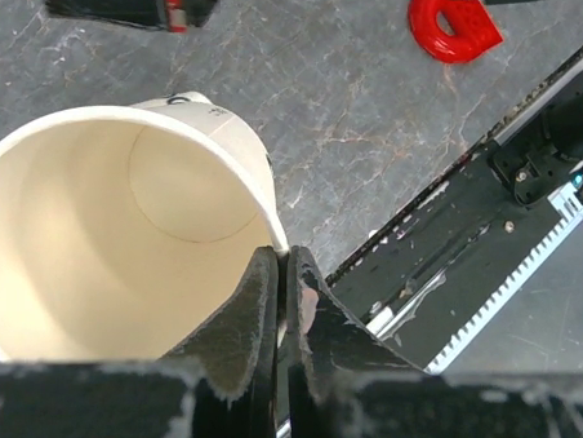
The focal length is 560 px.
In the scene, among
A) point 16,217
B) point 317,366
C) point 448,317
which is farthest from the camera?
point 448,317

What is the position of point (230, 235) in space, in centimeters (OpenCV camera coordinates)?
(-2.3, 0.6, 20.9)

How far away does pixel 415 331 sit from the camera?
51.5 cm

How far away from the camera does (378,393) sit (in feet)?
0.11

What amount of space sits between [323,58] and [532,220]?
0.27m

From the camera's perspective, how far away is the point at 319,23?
54.1 centimetres

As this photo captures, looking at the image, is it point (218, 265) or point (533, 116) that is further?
point (533, 116)

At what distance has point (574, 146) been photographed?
1.836 feet

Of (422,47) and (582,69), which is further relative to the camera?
(582,69)

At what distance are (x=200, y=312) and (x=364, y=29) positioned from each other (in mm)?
441

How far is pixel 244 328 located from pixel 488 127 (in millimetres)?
547

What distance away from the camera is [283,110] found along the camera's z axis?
0.51 m

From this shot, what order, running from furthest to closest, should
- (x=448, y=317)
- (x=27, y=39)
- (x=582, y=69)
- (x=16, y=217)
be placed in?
1. (x=582, y=69)
2. (x=448, y=317)
3. (x=27, y=39)
4. (x=16, y=217)

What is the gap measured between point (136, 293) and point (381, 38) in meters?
0.45

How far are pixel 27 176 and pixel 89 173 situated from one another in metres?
0.03

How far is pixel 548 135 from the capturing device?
0.58 m

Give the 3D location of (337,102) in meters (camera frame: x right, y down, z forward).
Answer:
(0.044, -0.112, 0.533)

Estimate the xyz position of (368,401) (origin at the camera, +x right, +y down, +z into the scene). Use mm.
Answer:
(4, 11, 33)

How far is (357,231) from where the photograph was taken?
518 millimetres

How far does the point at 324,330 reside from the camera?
0.295ft

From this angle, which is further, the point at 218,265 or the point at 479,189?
the point at 479,189

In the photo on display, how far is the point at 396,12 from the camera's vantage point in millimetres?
571

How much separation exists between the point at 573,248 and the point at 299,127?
0.32m
